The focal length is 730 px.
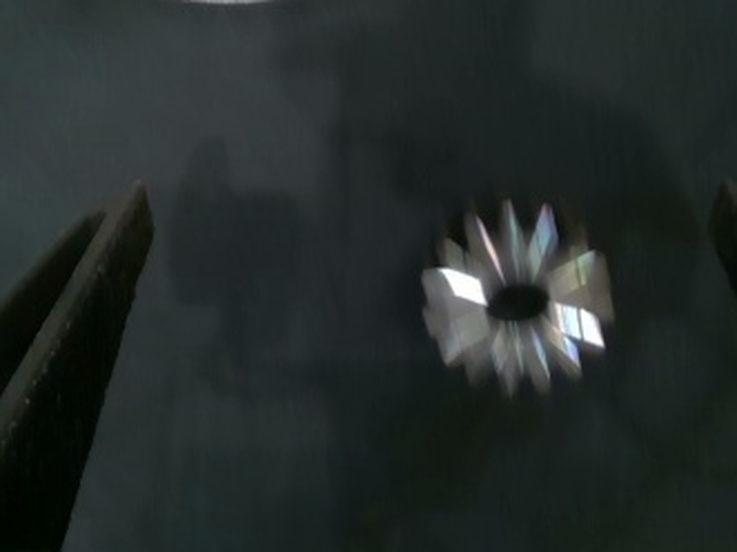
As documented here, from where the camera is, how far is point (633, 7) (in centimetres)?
16.0

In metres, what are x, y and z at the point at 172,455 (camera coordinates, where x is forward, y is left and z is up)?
(0.217, 0.058, -0.053)

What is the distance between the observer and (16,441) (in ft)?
0.25

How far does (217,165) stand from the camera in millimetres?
182

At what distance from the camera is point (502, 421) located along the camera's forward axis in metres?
0.20

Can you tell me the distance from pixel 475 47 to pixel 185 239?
0.09 meters

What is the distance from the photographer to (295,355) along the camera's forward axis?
20.1cm

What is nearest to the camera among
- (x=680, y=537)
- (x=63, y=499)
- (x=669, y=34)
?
(x=63, y=499)

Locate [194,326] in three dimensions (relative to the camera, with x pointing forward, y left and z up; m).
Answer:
(0.200, 0.048, -0.014)

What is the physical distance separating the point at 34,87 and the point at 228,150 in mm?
51

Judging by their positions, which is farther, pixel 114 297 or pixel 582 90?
pixel 582 90

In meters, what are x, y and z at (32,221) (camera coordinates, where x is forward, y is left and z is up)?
(0.192, 0.090, 0.015)

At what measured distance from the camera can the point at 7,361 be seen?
0.09 m

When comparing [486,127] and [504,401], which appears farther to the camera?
[504,401]

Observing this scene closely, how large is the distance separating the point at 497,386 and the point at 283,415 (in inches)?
2.39

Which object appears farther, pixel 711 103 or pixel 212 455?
pixel 212 455

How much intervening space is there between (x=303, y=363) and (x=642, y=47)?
0.12 meters

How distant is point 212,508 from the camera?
0.22 m

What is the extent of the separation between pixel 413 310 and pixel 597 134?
64 millimetres

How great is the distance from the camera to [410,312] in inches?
7.59

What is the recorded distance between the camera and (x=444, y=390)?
0.659 ft

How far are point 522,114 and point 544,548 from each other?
129mm

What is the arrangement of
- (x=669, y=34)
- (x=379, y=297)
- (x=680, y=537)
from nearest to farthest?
1. (x=669, y=34)
2. (x=379, y=297)
3. (x=680, y=537)
